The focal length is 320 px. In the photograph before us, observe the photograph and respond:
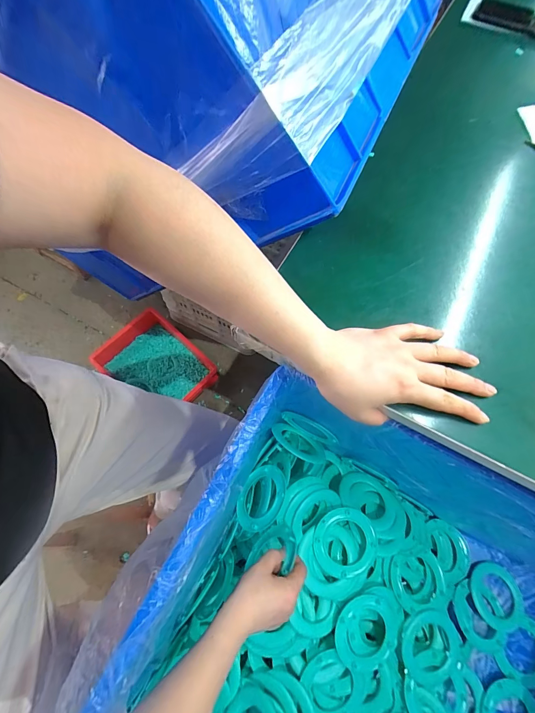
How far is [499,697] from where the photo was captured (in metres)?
0.548

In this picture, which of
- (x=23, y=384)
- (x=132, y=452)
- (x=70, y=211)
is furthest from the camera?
(x=132, y=452)

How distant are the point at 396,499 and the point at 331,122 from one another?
2.024 ft

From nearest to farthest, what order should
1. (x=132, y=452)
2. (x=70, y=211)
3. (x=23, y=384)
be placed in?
(x=70, y=211) → (x=23, y=384) → (x=132, y=452)

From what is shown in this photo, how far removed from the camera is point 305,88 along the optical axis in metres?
0.299

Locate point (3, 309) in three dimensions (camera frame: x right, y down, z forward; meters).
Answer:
(-0.954, -0.171, 1.156)

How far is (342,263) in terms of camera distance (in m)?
0.380

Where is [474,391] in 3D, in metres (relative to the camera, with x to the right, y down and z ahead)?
(0.198, 0.033, 0.306)

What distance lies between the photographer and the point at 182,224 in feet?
0.696

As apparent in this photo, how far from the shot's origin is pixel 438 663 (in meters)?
0.529

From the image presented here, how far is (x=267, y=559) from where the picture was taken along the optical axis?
42.0 cm

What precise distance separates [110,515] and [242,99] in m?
1.027

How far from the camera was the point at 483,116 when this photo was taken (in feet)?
1.634

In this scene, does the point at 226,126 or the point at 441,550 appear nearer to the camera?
the point at 226,126

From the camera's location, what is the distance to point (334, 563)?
52.9 centimetres

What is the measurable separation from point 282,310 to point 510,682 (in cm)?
79.4

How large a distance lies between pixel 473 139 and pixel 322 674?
0.846 meters

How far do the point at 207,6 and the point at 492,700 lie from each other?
1005 mm

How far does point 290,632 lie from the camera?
0.494m

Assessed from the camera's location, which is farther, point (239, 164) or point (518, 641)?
point (518, 641)

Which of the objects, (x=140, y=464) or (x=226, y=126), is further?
(x=140, y=464)

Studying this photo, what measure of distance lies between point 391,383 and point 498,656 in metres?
0.668

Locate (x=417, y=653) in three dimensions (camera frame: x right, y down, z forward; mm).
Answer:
(249, 494, 532)
